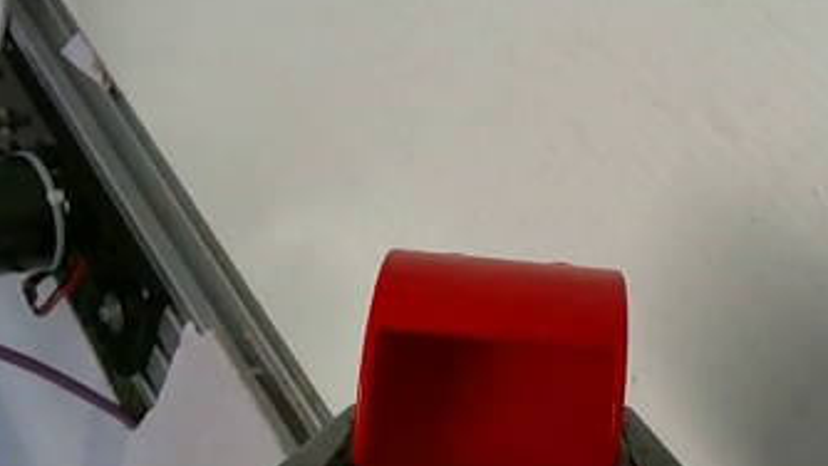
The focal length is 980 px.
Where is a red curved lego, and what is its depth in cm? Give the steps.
Pixel: (492, 392)
Opposite edges: (358, 413), (620, 436)
Apparent size = √((620 − 358)² + (436 − 413)²) = 263 px
True size ≈ 3.3 cm
Depth = focal length × true size ÷ apparent size = 980 × 3.3 ÷ 263 = 12.3 cm
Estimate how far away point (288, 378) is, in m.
0.420
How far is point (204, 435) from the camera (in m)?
0.477
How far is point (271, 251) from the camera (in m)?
0.406
